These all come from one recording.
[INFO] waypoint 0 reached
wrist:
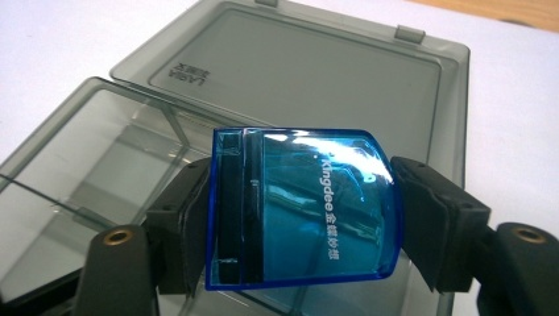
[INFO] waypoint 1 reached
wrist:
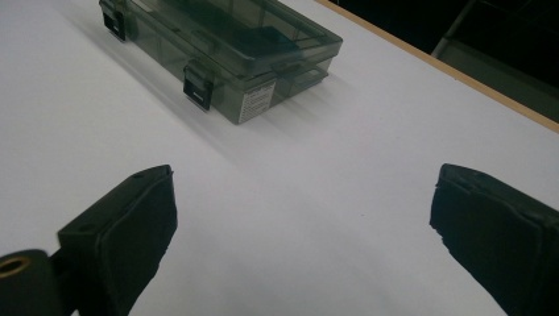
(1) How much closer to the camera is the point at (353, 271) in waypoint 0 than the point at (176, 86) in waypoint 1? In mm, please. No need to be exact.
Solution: 167 millimetres
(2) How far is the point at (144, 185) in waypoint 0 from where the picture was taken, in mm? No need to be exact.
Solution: 169 millimetres
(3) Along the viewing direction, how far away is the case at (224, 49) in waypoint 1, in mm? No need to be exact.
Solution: 188 millimetres
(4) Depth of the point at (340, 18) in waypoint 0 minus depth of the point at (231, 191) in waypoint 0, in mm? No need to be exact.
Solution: 156 millimetres
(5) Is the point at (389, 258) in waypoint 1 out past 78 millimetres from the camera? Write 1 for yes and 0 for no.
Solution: 1
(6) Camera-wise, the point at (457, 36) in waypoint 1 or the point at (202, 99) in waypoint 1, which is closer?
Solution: The point at (202, 99) in waypoint 1
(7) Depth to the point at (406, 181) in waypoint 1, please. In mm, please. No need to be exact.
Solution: 229 millimetres
